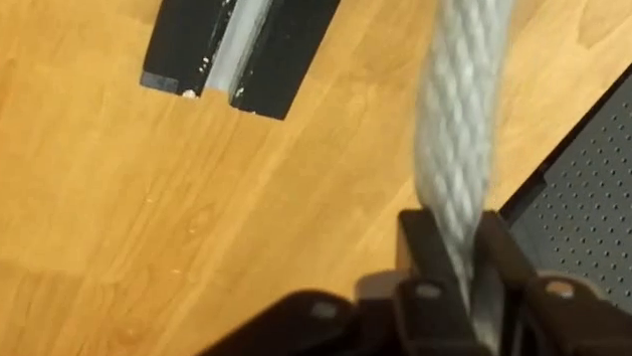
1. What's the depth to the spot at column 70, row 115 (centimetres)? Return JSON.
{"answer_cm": 39.9}
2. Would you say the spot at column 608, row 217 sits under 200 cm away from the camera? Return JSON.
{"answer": true}
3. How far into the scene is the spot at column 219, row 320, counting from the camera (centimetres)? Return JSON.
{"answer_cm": 52.9}
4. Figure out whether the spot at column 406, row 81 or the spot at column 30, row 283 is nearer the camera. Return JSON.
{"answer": "spot at column 406, row 81"}
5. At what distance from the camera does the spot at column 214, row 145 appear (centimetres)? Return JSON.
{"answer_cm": 42.2}
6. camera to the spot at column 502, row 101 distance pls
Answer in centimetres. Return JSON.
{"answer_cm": 42.0}
